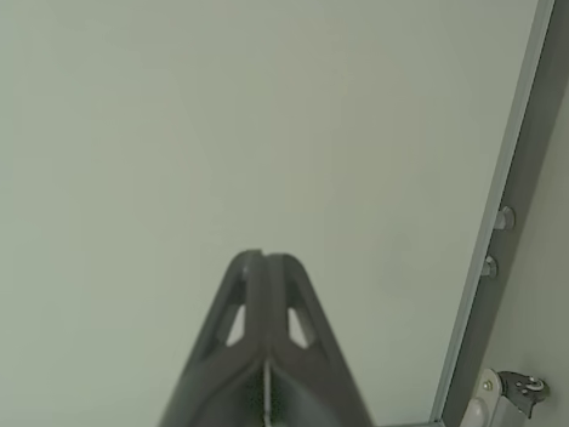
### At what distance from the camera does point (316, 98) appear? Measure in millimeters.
727 millimeters

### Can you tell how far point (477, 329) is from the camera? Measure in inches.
40.5 inches

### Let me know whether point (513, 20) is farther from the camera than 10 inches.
yes

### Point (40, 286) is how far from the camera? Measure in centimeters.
79.0 centimeters

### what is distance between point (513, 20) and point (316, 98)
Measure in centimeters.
24.6 centimeters

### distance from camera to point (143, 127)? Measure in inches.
28.0 inches

